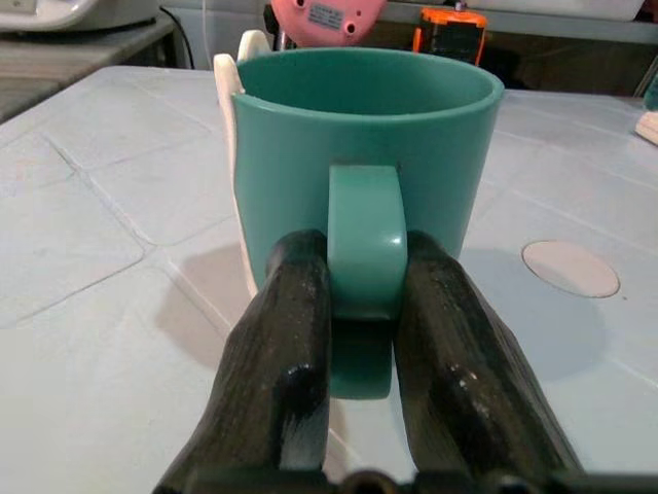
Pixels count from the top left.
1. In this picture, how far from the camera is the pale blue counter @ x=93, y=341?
15.9 centimetres
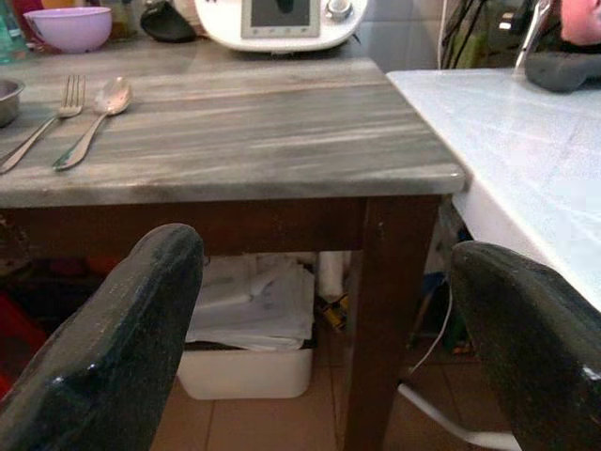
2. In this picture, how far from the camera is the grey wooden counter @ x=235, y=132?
35.2 centimetres
